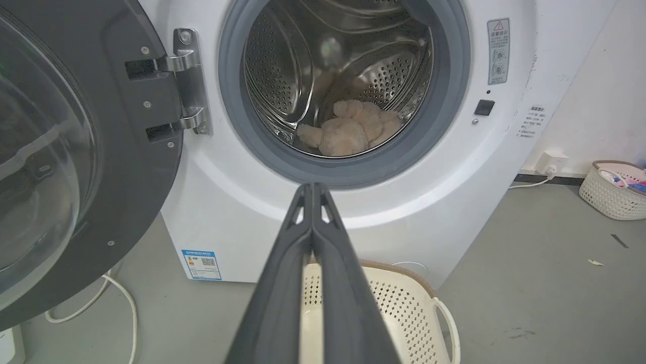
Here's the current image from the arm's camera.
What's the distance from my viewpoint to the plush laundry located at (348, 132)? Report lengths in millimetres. 623
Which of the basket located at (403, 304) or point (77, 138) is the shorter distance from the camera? point (77, 138)
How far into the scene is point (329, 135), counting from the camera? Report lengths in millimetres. 639
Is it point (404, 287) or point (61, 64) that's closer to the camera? point (61, 64)
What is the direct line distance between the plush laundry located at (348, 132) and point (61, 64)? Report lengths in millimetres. 513
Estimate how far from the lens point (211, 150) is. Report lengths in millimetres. 397
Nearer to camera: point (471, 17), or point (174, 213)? point (471, 17)
